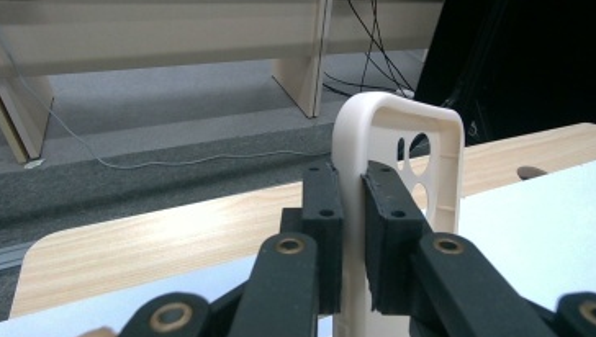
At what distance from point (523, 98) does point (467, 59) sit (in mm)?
248

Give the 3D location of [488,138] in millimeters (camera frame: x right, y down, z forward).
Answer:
(763, -121, 1376)

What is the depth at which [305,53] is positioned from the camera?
5.060ft

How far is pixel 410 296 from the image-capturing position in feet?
0.253

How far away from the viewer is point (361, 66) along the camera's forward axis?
7.221ft

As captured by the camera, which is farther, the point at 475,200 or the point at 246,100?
the point at 246,100

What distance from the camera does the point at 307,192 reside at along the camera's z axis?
0.298 feet

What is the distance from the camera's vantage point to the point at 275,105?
1.835m

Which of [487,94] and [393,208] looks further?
[487,94]

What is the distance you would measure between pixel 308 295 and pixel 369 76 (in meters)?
2.123

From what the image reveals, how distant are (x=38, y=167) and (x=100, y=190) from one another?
0.290 metres

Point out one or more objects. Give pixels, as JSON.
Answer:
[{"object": "case", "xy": [400, 156]}]

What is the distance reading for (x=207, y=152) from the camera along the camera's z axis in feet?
4.867

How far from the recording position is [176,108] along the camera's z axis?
175.1cm

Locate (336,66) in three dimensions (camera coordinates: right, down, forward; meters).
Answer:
(0.239, -0.629, 2.169)

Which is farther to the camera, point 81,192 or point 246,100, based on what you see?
point 246,100

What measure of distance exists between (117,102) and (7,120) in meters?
0.530

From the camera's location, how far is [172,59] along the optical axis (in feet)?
4.491
